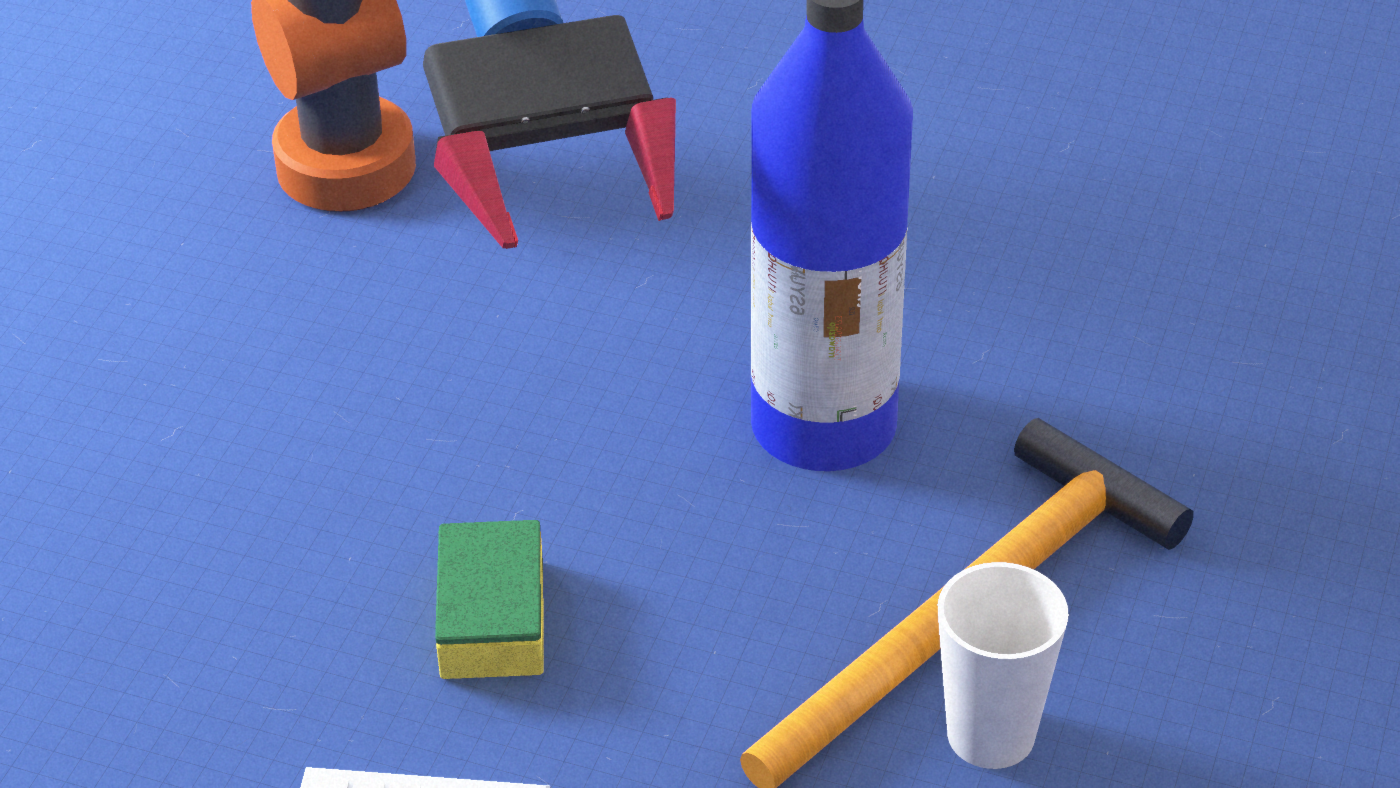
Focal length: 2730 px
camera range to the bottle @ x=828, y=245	4.9 feet
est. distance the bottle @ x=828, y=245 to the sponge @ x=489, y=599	0.9 feet
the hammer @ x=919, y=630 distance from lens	4.9 feet
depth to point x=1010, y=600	4.7 feet
